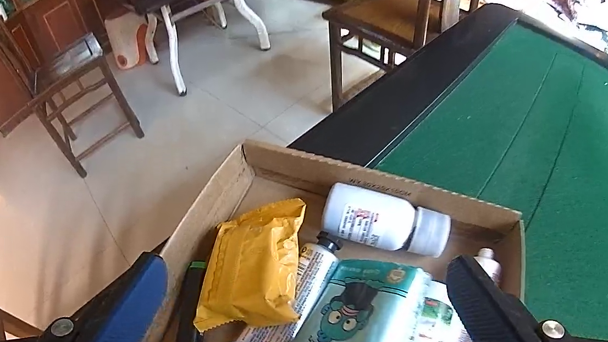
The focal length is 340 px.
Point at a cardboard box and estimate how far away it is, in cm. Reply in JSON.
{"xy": [258, 174], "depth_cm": 25.2}
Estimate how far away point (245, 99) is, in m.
1.616
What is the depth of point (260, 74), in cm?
175.2
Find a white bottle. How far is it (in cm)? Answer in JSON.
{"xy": [365, 216], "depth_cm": 19.3}
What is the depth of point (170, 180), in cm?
130.5
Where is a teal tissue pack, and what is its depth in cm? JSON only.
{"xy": [361, 320], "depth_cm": 14.6}
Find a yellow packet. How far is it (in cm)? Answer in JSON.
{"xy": [249, 283], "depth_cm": 15.8}
